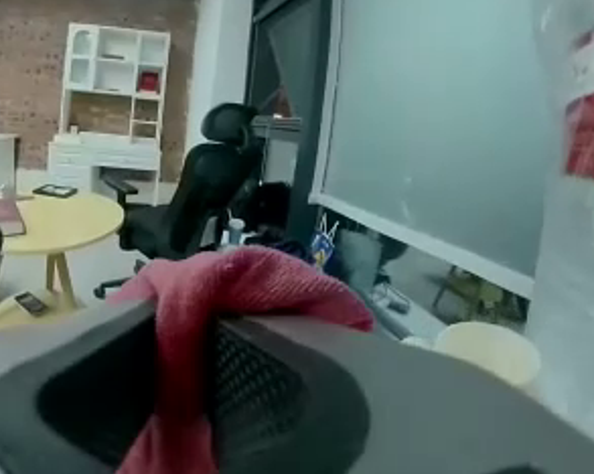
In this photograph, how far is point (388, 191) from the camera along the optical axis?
3.787 feet

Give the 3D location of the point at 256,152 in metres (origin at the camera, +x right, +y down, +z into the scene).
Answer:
(-0.176, -0.385, 1.395)

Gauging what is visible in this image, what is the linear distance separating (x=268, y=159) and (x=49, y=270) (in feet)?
5.335

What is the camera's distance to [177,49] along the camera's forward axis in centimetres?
262.2

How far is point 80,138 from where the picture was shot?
2172mm

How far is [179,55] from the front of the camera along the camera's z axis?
265.6cm

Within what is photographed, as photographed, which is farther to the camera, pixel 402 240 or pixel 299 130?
pixel 299 130

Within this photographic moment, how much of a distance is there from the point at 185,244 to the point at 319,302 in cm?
138.9

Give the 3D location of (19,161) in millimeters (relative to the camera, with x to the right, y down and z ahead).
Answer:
(-2823, -653, 2245)

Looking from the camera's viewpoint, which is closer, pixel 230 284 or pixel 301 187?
pixel 230 284

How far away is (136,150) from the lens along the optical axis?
238.4cm

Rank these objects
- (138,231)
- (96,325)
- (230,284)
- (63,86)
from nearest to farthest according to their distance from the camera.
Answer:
(96,325), (230,284), (138,231), (63,86)

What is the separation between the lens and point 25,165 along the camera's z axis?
90.36 inches

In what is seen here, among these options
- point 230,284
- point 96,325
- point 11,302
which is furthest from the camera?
point 11,302

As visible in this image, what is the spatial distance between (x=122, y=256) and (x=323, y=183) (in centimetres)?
153.8

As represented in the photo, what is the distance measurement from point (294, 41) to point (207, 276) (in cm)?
190.8

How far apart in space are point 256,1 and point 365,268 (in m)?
1.956

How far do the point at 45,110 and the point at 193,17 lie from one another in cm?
192.1

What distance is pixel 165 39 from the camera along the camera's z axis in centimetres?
235.9

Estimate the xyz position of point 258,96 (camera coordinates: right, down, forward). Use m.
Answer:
(-0.233, -0.989, 2.037)

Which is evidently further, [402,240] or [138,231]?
[138,231]

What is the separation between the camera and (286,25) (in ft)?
5.478

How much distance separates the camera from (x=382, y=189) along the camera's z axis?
3.864ft
